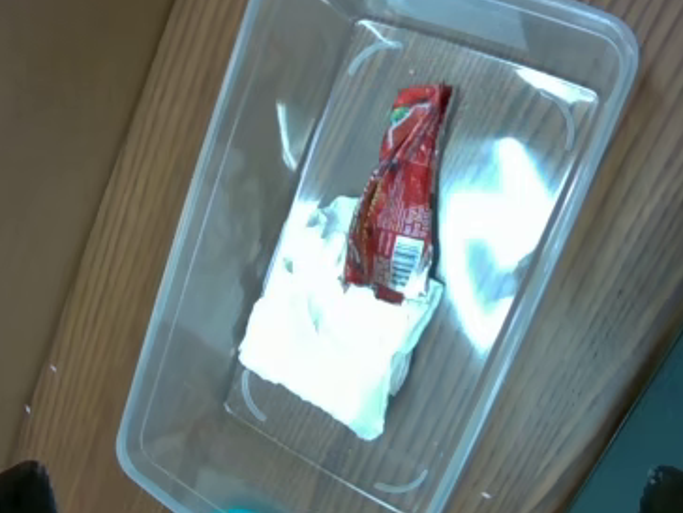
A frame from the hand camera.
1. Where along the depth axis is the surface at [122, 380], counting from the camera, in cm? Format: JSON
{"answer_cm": 48.6}
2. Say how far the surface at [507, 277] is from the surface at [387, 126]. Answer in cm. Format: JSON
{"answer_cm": 11.9}
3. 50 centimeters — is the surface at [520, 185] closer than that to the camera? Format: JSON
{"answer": true}
